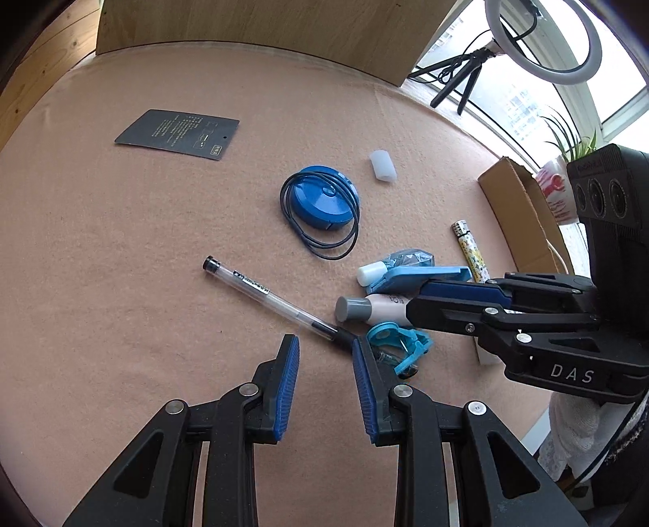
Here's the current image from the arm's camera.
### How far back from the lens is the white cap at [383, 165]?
8.1 in

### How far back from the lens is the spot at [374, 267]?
6.2 in

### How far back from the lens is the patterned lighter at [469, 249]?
8.6 in

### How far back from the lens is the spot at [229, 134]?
6.4 in

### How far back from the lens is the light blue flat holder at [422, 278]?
5.6 in

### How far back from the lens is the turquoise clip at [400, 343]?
5.9 in

